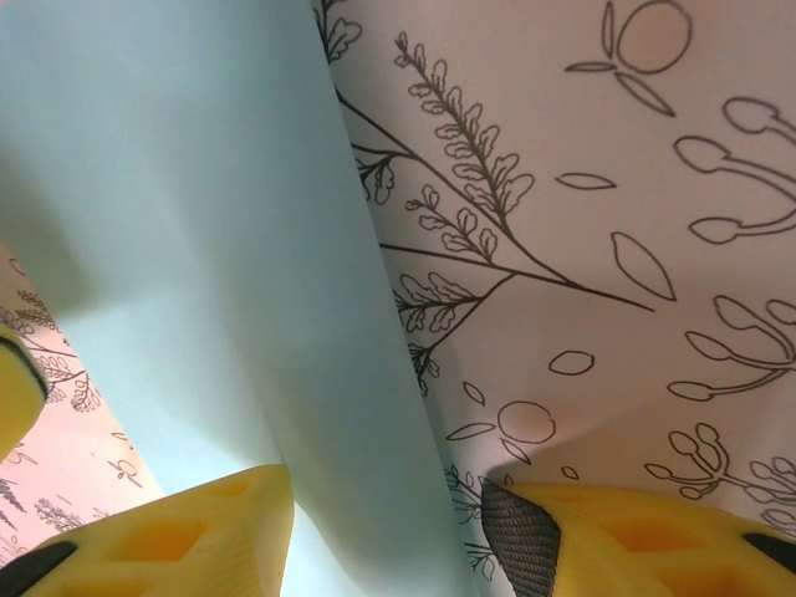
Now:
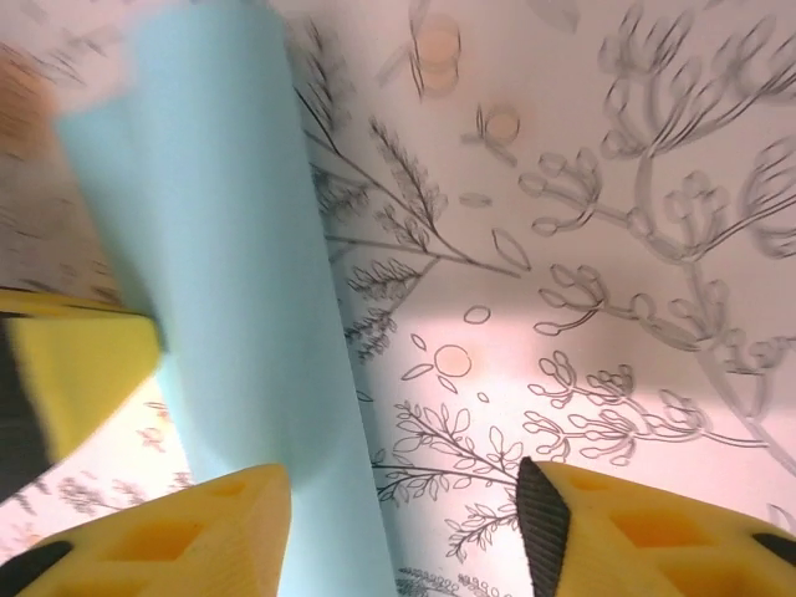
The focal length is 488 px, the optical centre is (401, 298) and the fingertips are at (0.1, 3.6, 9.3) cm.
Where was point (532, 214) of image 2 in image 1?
[694, 208]
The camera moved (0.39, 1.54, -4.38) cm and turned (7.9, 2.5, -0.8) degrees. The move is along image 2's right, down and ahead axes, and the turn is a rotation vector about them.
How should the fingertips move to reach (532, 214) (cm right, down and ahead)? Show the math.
Same point in image 1: (694, 208)
Lens distortion: small
Without the rotation = (694, 208) rotated by (-7.9, -2.5, 0.8) degrees = (662, 281)
Shift in x = 662 - 532 = 130 px
Pixels from centre = 662 - 401 = 261 px
Depth = (focal length × move right - pixels from centre × move ahead) / shift = (488 × 0.39 - 261 × (-4.38)) / 130 = (190.32 - (-1143.18)) / 130 = 1333.5 / 130 = 10.3 cm
Right of the camera = (x - centre x) × depth / focal length = (532 - 401) × 10.3 / 488 = 2.8 cm
Down from the camera = (y - centre y) × depth / focal length = (214 - 298) × 10.3 / 488 = -1.8 cm
Offset = (right, down, depth) - fingertips = (2.8, -1.8, 10.3) - (0.1, 3.6, 9.3) = (2.7, -5.4, 1.0) cm
Would the fingertips close on that exact spot? no
